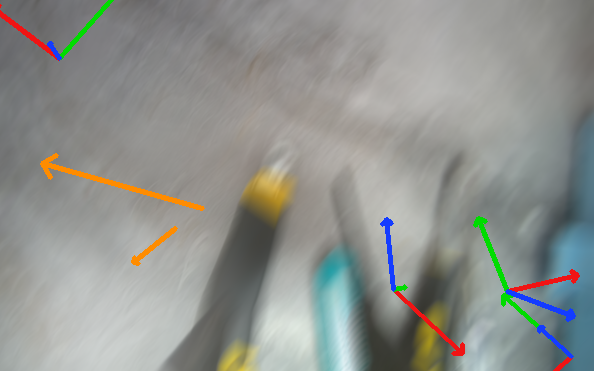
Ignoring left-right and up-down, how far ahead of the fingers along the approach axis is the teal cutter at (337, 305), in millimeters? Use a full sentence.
Along the tool axis, the teal cutter at (337, 305) sits beyond the tool tip by 36mm.
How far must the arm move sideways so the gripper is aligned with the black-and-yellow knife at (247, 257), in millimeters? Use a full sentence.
The arm's lateral step to align the jaws with the black-and-yellow knife at (247, 257) is 27mm to the left.
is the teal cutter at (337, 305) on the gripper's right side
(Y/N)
Y
